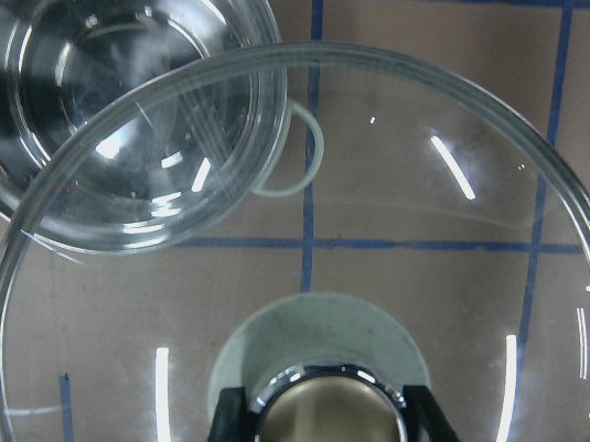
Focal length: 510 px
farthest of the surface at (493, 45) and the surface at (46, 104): The surface at (493, 45)
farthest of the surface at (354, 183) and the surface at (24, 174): The surface at (354, 183)
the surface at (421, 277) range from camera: 521 mm
